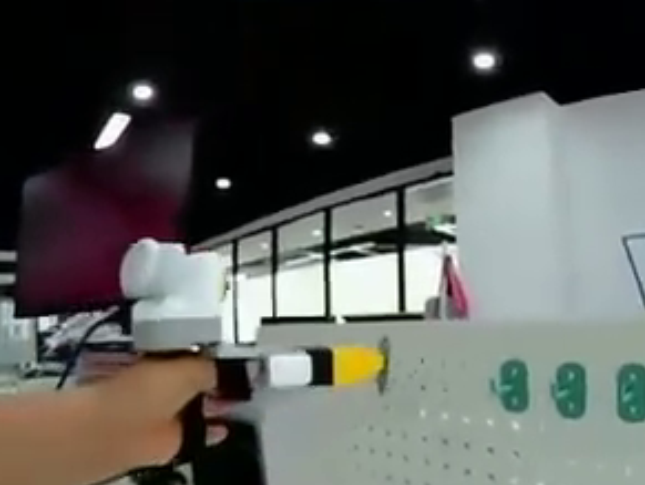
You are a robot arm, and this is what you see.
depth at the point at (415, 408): 434 mm.
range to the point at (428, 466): 412 mm.
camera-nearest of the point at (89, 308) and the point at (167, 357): The point at (167, 357).
